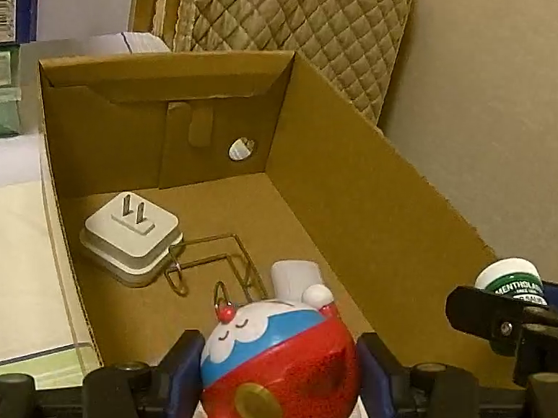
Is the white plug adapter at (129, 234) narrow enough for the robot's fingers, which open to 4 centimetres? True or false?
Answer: False.
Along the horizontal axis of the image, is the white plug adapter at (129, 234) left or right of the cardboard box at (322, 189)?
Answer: Left.
